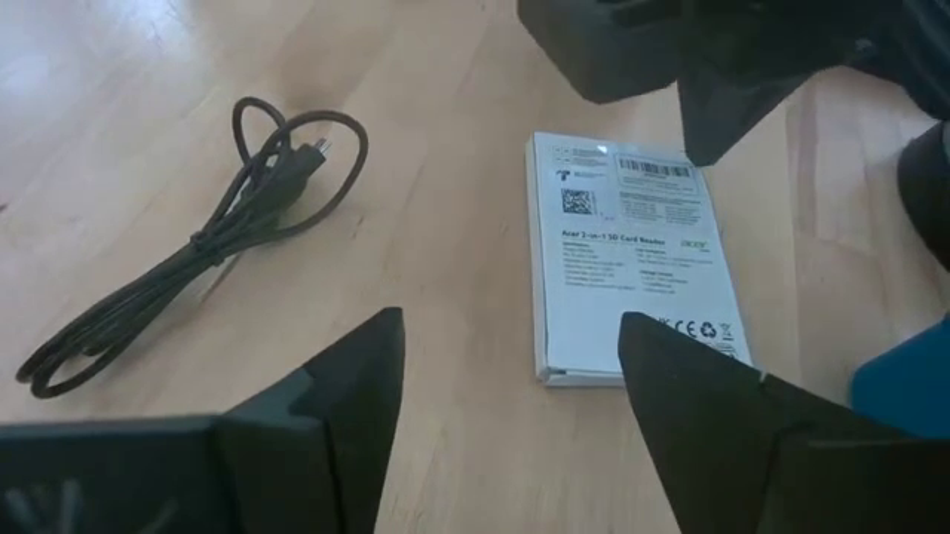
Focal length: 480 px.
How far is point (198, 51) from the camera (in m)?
0.240
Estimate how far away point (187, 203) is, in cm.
19.8
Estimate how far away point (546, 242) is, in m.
0.199
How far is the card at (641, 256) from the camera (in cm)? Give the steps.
True span: about 8.6 cm
Endpoints: (531, 261), (724, 253)
Span in the image = sqrt((724 - 531)^2 + (261 - 253)^2) = 193 px
Depth = focal length * true span / span in the image = 480 * 8.6 / 193 = 21.4 cm
